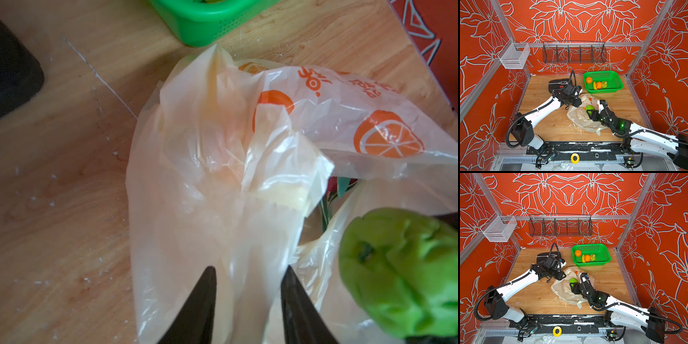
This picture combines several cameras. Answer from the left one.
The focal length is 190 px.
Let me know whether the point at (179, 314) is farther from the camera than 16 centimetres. No.
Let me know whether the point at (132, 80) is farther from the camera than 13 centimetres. Yes.
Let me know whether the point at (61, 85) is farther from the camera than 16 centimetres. Yes.
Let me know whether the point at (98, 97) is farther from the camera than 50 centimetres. No.
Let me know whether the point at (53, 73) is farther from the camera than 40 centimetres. No.
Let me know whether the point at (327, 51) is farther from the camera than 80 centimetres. No.
